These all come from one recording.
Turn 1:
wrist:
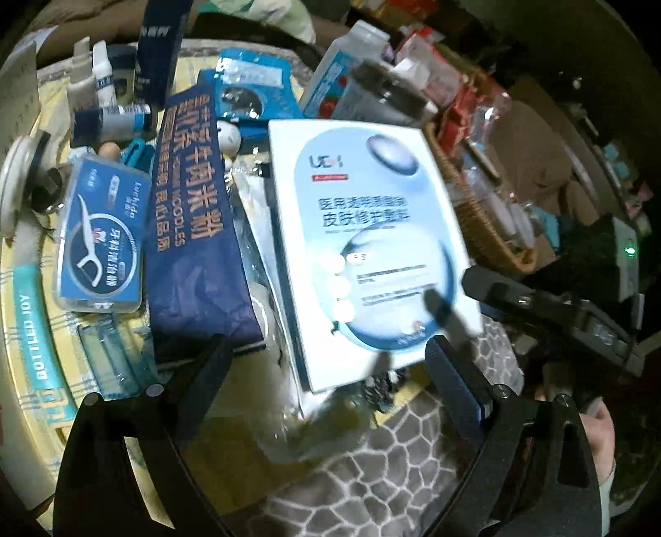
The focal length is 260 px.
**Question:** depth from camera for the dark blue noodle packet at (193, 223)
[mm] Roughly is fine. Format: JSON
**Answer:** {"answer_mm": 127}

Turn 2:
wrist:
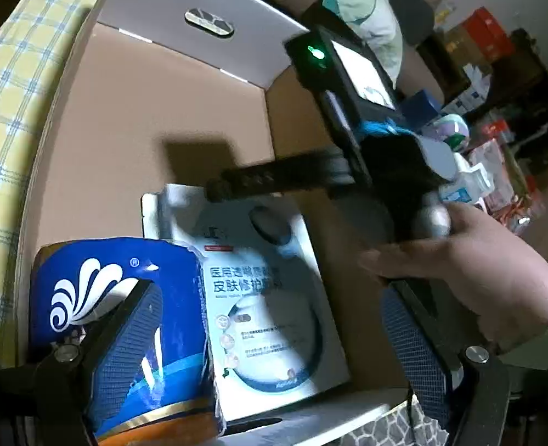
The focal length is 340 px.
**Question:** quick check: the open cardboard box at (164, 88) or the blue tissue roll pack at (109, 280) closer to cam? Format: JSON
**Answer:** {"answer": "blue tissue roll pack"}

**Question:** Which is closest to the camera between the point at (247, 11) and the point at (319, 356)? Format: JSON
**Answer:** {"answer": "point at (319, 356)"}

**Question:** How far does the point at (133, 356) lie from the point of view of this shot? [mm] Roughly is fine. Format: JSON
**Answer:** {"answer_mm": 93}

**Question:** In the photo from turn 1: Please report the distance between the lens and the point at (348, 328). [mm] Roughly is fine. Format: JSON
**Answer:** {"answer_mm": 142}

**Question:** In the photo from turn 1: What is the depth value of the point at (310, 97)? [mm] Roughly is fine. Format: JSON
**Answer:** {"answer_mm": 228}

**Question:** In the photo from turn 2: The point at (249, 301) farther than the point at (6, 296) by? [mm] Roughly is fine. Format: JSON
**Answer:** {"answer_mm": 86}

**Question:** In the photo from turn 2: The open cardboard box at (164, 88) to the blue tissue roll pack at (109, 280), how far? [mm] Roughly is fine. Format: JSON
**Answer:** {"answer_mm": 250}

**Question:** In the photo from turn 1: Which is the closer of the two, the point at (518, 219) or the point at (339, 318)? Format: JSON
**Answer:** {"answer": "point at (339, 318)"}

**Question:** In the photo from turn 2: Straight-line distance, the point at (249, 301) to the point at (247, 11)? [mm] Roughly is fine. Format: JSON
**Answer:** {"answer_mm": 292}

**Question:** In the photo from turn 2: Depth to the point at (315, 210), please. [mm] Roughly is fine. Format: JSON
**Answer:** {"answer_mm": 324}

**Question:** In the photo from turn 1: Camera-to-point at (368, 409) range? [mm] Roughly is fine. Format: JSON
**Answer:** {"answer_mm": 174}

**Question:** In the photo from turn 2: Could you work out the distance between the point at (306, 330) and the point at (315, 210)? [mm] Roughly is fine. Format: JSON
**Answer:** {"answer_mm": 117}

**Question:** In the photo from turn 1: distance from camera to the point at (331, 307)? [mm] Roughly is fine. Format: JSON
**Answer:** {"answer_mm": 142}

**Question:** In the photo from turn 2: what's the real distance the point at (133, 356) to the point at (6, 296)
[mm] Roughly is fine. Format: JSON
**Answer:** {"answer_mm": 142}

